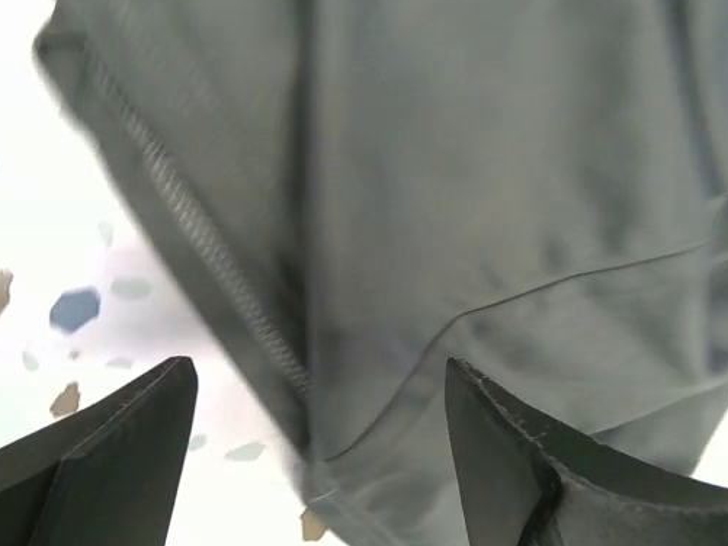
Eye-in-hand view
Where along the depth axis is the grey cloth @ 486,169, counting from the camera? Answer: 20.0 cm.
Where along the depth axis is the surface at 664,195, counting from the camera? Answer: 23.0 cm.
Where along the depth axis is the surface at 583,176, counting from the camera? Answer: 21.5 cm.
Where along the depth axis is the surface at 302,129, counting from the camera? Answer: 17.5 cm.
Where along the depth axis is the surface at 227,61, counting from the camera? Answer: 16.1 cm.
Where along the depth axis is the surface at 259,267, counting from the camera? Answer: 18.4 cm.
